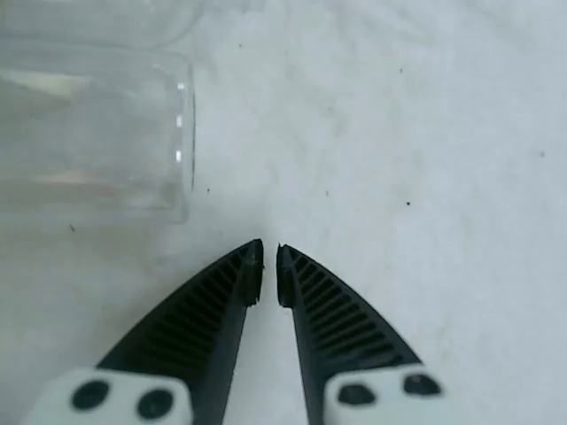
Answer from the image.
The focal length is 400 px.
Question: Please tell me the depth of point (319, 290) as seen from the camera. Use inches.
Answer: 4.4

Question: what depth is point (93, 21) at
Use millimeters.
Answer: 118

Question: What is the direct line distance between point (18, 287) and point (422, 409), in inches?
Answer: 4.6

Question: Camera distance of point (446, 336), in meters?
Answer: 0.142

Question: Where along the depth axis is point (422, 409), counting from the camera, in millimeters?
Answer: 70

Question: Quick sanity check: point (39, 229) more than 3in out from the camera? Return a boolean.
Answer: true

